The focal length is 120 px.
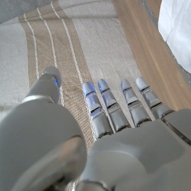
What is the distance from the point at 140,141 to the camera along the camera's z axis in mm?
62

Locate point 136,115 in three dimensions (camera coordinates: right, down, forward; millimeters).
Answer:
(38, 18, 106)

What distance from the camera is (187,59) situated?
0.20 meters

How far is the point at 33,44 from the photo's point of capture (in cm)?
79.5

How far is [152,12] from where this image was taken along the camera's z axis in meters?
0.30

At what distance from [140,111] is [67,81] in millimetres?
555

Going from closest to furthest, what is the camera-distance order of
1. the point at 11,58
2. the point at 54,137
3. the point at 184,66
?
the point at 54,137 → the point at 184,66 → the point at 11,58

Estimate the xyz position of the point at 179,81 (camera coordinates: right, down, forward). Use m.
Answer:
(0.199, -0.030, 0.259)

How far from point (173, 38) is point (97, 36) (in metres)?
0.52

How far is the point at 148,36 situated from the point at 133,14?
5.35 inches

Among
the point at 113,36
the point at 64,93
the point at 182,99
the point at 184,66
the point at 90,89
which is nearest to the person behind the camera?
the point at 90,89

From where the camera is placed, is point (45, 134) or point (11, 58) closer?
point (45, 134)

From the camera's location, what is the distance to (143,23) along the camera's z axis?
36.9 cm

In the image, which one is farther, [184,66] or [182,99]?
[182,99]

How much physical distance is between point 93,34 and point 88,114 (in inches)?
17.36

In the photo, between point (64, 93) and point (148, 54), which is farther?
point (64, 93)

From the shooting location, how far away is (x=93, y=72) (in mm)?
611

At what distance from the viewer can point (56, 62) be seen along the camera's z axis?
0.69 metres

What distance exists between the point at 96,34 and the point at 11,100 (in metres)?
0.56

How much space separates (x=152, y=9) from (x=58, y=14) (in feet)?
2.48

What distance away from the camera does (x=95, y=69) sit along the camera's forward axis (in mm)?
615

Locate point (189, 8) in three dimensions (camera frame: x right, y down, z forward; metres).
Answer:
(0.143, -0.122, 0.166)

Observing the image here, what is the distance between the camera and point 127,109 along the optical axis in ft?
1.62
